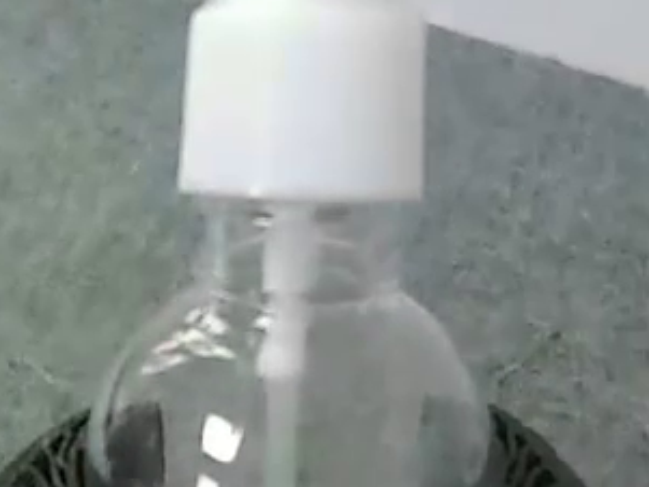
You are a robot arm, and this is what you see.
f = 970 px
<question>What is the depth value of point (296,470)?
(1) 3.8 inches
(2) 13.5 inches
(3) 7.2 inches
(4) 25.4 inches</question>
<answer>(1) 3.8 inches</answer>
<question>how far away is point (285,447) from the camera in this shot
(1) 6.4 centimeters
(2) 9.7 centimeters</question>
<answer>(2) 9.7 centimeters</answer>
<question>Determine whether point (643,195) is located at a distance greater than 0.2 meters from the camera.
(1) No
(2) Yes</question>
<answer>(2) Yes</answer>
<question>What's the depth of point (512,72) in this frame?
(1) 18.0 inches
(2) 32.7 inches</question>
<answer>(1) 18.0 inches</answer>
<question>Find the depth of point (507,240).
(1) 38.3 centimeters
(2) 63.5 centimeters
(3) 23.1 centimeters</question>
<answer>(1) 38.3 centimeters</answer>
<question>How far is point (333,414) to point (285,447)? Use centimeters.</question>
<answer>0.6 centimeters</answer>
